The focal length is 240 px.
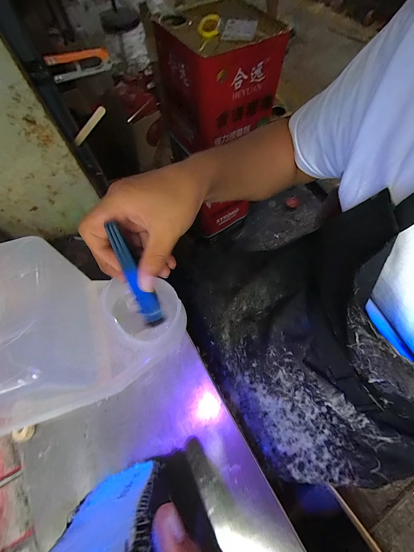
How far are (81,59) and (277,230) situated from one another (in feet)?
3.399

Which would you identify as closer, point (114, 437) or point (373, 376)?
point (373, 376)

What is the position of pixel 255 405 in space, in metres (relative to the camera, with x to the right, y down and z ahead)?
(0.083, 0.220, 0.407)

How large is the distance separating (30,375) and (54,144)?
0.254 m

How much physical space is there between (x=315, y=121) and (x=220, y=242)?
799 mm

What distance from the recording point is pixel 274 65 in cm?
55.6

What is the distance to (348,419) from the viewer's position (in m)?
0.336

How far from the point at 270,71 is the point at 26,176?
584 millimetres

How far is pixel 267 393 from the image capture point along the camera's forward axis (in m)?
0.404

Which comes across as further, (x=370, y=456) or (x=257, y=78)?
(x=257, y=78)

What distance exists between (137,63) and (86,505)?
2953 mm

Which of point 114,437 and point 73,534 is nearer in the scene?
point 73,534

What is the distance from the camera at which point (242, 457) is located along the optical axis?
0.279 meters

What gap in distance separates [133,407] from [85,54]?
41.3cm

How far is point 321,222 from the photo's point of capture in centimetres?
112.6

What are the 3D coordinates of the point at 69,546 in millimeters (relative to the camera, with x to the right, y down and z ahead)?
(-83, 164, 144)

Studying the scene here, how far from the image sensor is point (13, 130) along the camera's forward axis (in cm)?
24.6

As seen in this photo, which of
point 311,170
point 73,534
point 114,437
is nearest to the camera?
point 73,534

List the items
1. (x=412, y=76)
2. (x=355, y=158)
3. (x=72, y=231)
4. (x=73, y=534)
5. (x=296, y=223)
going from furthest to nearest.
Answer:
(x=296, y=223), (x=72, y=231), (x=355, y=158), (x=412, y=76), (x=73, y=534)

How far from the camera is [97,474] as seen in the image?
0.269 meters

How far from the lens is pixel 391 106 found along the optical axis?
0.206 meters

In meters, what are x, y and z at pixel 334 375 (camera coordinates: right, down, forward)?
(0.185, 0.144, 0.346)

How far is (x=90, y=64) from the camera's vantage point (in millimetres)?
271
